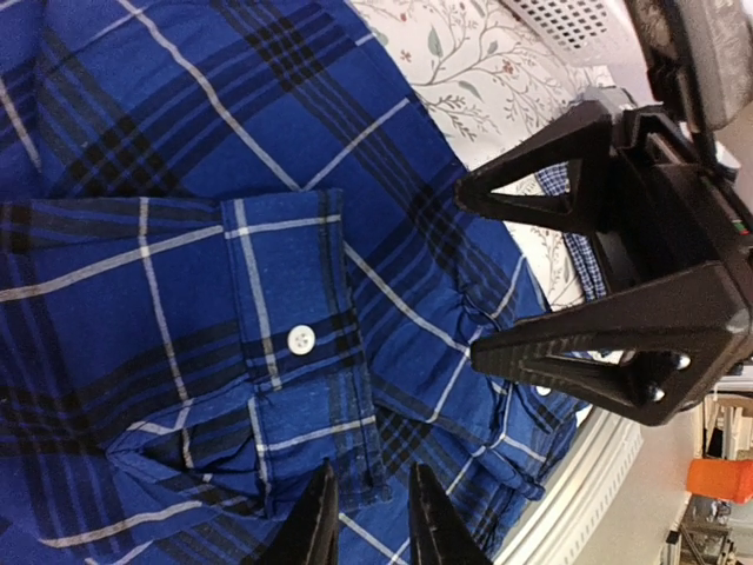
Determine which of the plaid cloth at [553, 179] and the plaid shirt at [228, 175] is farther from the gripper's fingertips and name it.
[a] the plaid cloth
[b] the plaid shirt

[a] the plaid cloth

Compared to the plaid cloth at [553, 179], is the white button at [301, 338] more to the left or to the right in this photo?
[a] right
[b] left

[b] left

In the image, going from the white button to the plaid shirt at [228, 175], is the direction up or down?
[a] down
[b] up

[b] up

